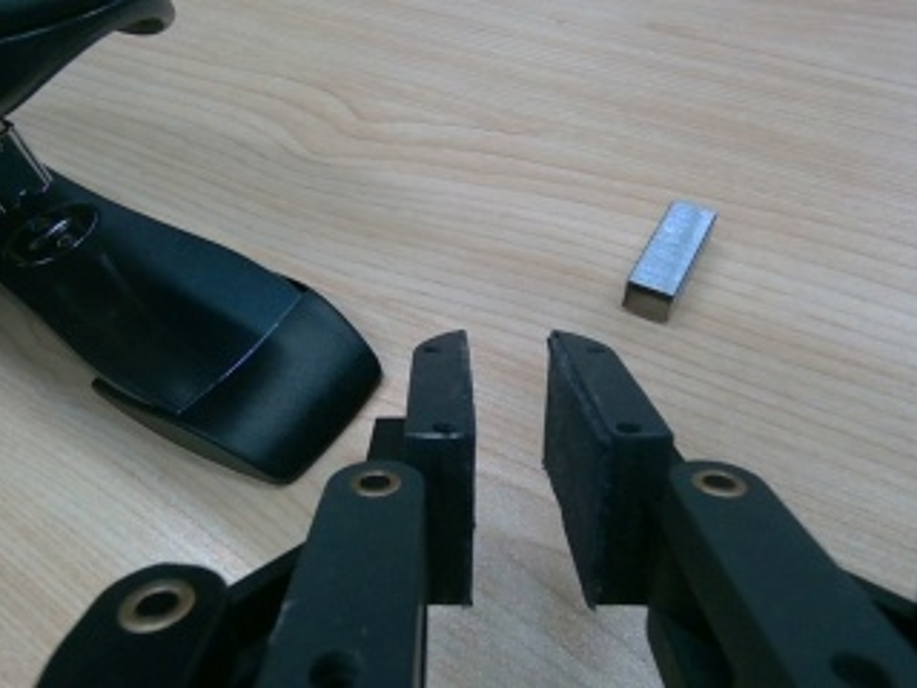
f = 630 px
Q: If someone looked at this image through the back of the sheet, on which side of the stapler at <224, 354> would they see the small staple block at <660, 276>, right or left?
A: left
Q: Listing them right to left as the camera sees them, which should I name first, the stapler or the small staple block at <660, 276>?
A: the small staple block
